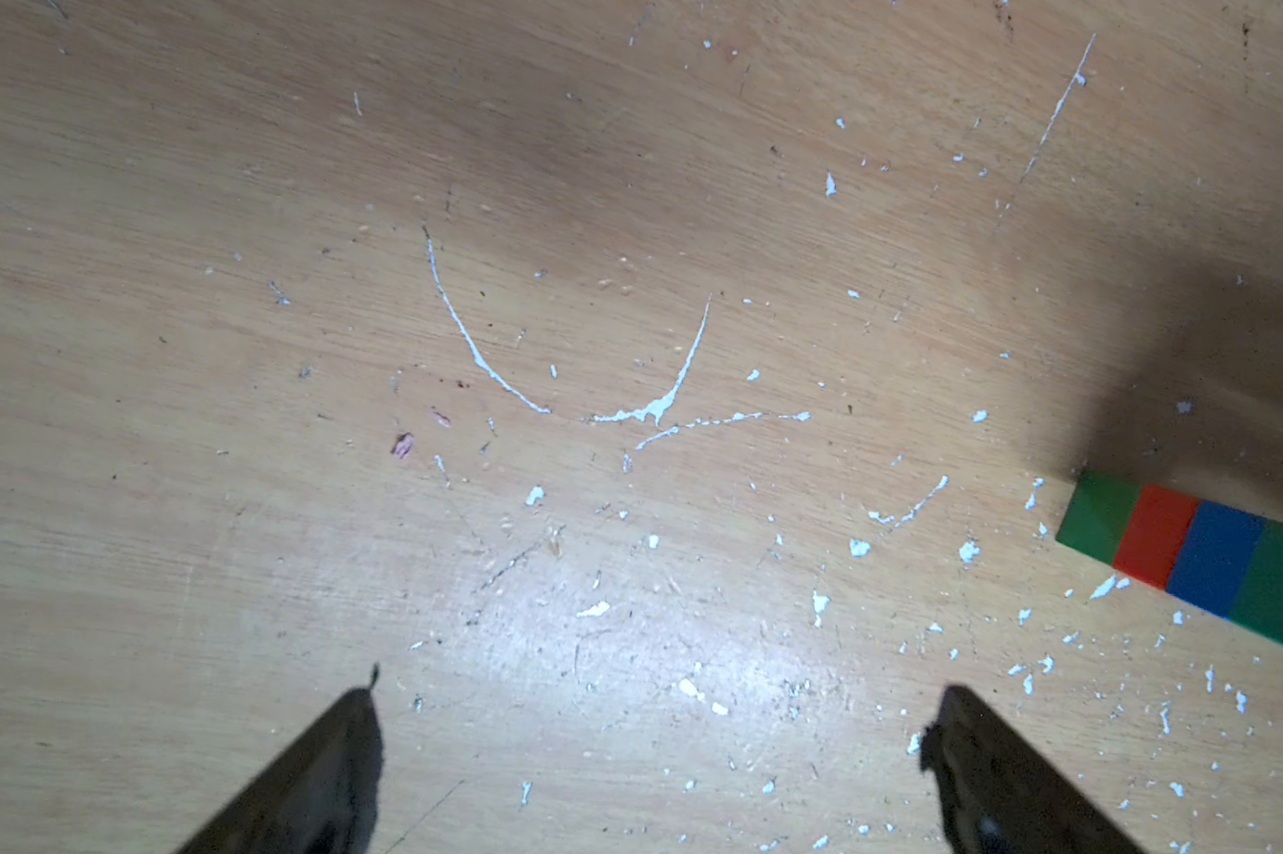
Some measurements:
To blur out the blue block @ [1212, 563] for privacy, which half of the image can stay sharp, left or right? left
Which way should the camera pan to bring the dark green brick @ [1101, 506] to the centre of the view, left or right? right
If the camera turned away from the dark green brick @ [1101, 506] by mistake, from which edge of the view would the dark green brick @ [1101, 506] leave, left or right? right
